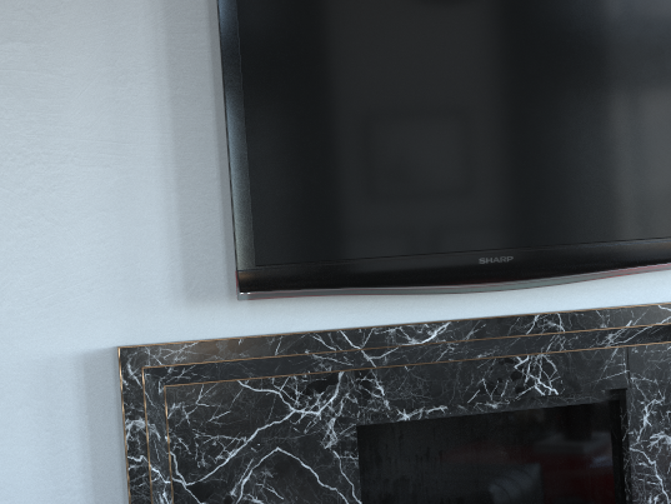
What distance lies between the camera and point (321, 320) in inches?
98.2

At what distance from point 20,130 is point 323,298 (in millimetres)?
756

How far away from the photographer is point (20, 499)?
7.64 feet

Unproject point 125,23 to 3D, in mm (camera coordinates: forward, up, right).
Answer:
(2417, 498, -458)

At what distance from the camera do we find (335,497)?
8.04ft

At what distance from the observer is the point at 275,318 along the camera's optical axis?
97.3 inches

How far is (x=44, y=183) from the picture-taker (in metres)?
2.36

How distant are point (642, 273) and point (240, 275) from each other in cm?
99

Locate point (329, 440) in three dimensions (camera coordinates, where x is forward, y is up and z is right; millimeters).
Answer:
(2454, -421, -14)

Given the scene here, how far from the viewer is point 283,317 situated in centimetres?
247

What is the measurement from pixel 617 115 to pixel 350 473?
1004 mm

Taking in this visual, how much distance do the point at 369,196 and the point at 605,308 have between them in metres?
0.62

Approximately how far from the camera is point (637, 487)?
262 cm

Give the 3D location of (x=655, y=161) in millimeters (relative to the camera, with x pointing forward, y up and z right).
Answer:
(2562, 202, 723)

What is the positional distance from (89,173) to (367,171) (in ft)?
1.98

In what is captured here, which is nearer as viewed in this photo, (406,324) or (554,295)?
(406,324)

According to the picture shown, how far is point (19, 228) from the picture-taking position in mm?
2348

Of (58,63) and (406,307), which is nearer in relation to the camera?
(58,63)

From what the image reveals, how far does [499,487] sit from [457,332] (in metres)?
0.40

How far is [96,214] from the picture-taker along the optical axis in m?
2.39

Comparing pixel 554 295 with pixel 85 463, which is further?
pixel 554 295
